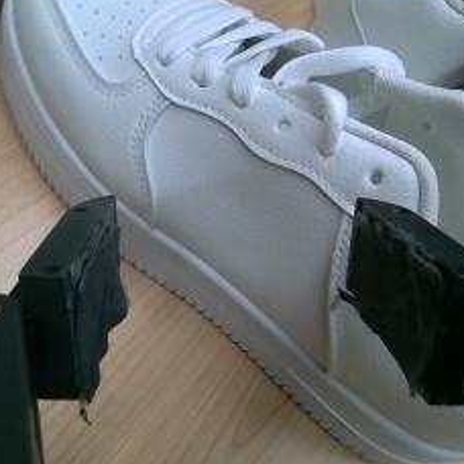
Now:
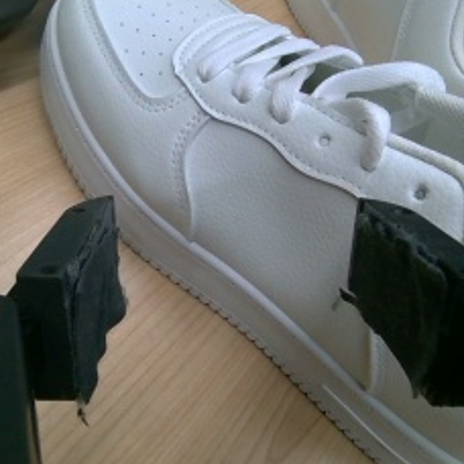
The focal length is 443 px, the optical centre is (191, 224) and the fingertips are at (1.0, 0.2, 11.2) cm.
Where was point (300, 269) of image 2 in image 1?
[263, 256]
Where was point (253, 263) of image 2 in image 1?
[216, 250]
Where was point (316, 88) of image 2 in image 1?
[277, 72]
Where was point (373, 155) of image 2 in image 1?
[330, 140]
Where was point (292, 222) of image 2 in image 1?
[253, 209]
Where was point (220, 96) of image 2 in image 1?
[180, 81]
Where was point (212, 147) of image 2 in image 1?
[173, 133]
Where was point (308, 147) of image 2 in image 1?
[267, 132]
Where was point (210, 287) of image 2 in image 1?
[175, 275]
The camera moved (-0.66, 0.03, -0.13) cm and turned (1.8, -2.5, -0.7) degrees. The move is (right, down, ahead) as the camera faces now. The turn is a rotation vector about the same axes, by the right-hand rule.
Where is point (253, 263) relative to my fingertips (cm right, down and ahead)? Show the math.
In image 1: (216, 250)
Lens distortion: small
With the camera's turn undone = (216, 250) rotated by (-1.8, 2.5, 0.7) degrees = (235, 265)
Shift in x = 235 − 253 = -18 px
Pixels from centre = 235 − 191 = 44 px
Depth = (focal length × move right − pixels from centre × move ahead) / shift = (443 × (-0.66) − 44 × (-0.13)) / (-18) = (-292.38 − (-5.72)) / (-18) = -286.66 / (-18) = 15.9 cm
Right of the camera = (x − centre x) × depth / focal length = (253 − 191) × 15.9 / 443 = 2.2 cm
Down from the camera = (y − centre y) × depth / focal length = (263 − 224) × 15.9 / 443 = 1.4 cm
Offset = (right, down, depth) − fingertips = (2.2, 1.4, 15.9) − (1.0, 0.2, 11.2) = (1.2, 1.2, 4.7) cm
Is that point where the fingertips would close? no
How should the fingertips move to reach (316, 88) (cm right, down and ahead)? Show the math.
In image 1: (277, 72)
Lens distortion: small
With the camera's turn undone = (277, 72) rotated by (-1.8, 2.5, 0.7) degrees = (298, 87)
Shift in x = 298 − 316 = -18 px
Pixels from centre = 298 − 191 = 107 px
Depth = (focal length × move right − pixels from centre × move ahead) / shift = (443 × (-0.66) − 107 × (-0.13)) / (-18) = (-292.38 − (-13.91)) / (-18) = -278.47 / (-18) = 15.5 cm
Right of the camera = (x − centre x) × depth / focal length = (316 − 191) × 15.5 / 443 = 4.4 cm
Down from the camera = (y − centre y) × depth / focal length = (88 − 224) × 15.5 / 443 = -4.8 cm
Offset = (right, down, depth) − fingertips = (4.4, -4.8, 15.5) − (1.0, 0.2, 11.2) = (3.4, -5.0, 4.3) cm
Is that point where the fingertips would close? no
